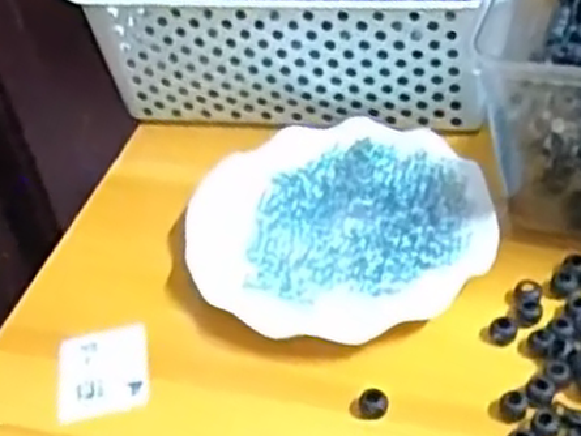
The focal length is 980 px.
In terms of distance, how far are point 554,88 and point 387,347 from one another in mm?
184

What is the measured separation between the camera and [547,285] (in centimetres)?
56.1

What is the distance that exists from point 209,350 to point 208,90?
0.211 metres

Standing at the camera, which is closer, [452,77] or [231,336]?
[231,336]

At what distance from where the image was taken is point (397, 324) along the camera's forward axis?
552 mm

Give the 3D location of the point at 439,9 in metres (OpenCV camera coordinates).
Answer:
(0.092, -0.129, 0.602)

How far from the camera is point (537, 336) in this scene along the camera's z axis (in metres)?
0.538

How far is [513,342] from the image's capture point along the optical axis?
539mm

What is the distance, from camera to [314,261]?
59.2 cm

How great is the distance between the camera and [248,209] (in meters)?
0.627

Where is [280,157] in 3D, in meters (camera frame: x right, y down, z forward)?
(-0.007, -0.041, 0.658)

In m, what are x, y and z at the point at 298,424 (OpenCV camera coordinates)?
(0.004, 0.111, 0.530)

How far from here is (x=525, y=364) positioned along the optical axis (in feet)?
1.740

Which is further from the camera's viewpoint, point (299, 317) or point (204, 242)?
point (204, 242)

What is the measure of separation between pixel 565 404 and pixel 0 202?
65.9 centimetres

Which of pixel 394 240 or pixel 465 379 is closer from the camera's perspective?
pixel 465 379

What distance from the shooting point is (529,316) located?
547 mm

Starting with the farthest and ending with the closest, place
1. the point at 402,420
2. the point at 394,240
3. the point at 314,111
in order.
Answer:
the point at 314,111 → the point at 394,240 → the point at 402,420

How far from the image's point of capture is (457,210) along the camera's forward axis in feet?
1.937

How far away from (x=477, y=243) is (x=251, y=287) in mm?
135

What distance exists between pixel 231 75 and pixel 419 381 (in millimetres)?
261

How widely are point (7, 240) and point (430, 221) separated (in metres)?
0.549

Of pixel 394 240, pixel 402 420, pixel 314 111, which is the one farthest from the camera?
pixel 314 111
